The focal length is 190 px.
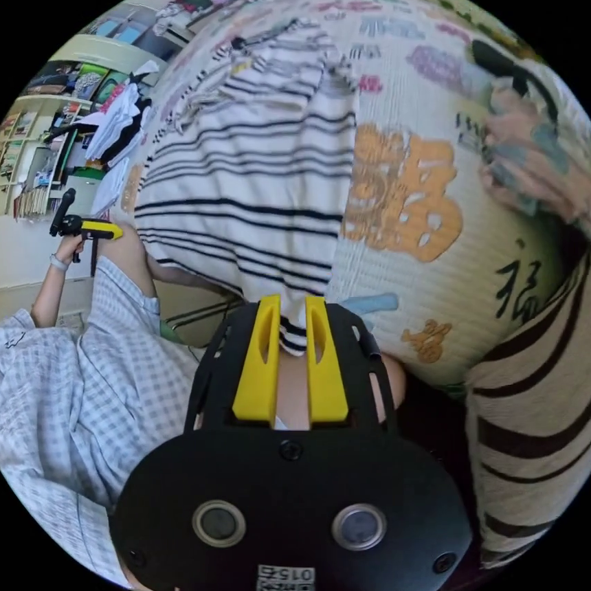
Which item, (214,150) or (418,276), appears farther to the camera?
(214,150)

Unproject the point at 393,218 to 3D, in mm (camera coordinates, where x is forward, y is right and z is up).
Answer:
(172, 98, 77)

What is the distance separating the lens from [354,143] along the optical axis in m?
0.172

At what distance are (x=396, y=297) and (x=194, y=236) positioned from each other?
300 mm

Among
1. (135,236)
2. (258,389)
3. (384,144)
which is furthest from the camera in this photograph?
(135,236)

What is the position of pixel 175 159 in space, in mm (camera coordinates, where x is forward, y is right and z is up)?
(281, -233, 270)

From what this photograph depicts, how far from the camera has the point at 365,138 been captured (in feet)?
0.547

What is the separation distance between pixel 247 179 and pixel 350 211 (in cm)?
14.0

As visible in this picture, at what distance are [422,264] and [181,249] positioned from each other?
0.360 metres

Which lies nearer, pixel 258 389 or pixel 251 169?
pixel 258 389

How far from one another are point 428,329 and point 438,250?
8.0 centimetres

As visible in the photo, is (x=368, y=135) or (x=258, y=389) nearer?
(x=258, y=389)

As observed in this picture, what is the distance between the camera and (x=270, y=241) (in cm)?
22.3

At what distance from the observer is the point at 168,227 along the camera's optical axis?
0.306 m

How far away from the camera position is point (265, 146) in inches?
8.17

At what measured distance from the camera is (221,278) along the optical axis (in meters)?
0.286

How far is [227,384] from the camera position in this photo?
0.066m

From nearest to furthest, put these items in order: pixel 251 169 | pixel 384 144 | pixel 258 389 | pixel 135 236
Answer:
pixel 258 389 → pixel 384 144 → pixel 251 169 → pixel 135 236

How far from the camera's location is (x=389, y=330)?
0.616 feet

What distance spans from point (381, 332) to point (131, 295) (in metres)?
0.478

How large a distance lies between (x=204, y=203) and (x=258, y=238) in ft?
0.389

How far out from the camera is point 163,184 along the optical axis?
0.301 meters

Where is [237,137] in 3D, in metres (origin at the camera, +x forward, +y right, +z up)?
(0.220, -0.083, 0.231)
